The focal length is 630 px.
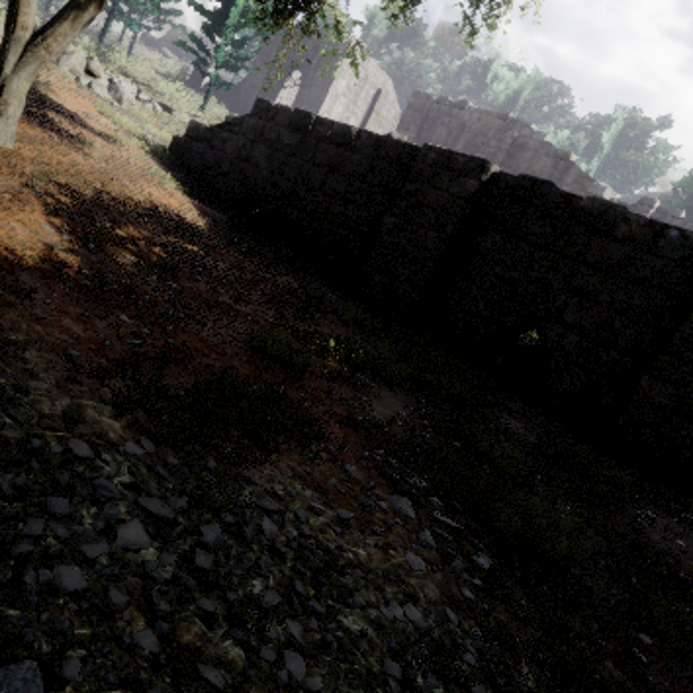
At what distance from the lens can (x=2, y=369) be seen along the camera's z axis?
411cm

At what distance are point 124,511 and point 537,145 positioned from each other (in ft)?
104

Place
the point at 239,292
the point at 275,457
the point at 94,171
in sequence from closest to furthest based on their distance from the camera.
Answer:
the point at 275,457 → the point at 239,292 → the point at 94,171

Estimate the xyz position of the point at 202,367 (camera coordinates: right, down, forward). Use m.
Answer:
(-1.29, 0.19, 5.39)

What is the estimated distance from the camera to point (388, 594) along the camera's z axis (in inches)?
161

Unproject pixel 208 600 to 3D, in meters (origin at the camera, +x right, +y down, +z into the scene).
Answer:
(-0.75, 1.37, 3.21)

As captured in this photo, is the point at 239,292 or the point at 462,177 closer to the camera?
the point at 239,292

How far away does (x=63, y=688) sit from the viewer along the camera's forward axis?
92.3 inches

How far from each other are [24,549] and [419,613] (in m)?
2.49

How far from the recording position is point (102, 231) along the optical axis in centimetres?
777

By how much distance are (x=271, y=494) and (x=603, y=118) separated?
76210mm

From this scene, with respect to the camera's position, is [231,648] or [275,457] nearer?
[231,648]

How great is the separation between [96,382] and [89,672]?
2.62 meters

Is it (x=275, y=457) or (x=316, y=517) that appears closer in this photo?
(x=316, y=517)

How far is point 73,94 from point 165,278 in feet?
30.7

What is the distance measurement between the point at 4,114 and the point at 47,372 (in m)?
5.75

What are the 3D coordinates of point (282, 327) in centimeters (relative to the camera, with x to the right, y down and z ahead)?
(-88, -22, 823)

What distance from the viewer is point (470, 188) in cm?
1123

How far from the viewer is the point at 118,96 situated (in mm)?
18594

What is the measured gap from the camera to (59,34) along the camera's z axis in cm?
834

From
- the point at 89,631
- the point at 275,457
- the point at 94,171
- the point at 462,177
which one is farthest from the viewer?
the point at 462,177

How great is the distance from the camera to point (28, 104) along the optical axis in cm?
1085

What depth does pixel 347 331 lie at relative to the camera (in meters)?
9.56
